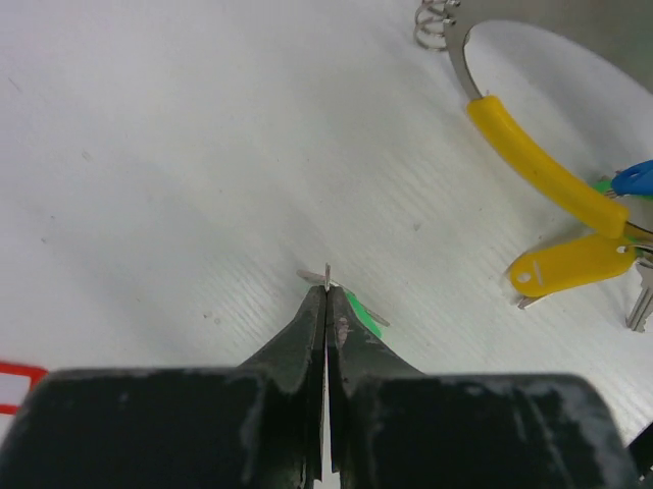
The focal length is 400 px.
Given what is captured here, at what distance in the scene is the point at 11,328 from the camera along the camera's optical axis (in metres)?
0.179

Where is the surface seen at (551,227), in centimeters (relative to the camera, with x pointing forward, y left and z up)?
(18.3, -10.1, 0.7)

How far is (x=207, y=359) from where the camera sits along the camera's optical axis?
182 millimetres

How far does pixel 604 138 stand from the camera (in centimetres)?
18.1

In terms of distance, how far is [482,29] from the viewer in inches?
6.98

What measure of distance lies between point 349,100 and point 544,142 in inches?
3.59

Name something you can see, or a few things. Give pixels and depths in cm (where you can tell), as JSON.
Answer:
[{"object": "yellow band", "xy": [541, 163]}, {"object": "yellow-tagged key", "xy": [571, 263], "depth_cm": 16.9}, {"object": "blue tag", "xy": [634, 177], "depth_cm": 15.3}, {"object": "green-tagged key", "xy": [363, 311]}]

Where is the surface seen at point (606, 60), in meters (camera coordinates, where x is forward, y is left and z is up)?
(0.179, -0.125, 0.084)

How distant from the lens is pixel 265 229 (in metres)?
0.180

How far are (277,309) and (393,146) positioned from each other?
91 millimetres

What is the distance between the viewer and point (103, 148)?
0.176 metres

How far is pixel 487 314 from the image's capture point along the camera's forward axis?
0.185m

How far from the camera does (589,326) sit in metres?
0.186

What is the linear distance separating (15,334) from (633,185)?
0.885 feet

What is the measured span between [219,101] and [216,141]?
18 mm
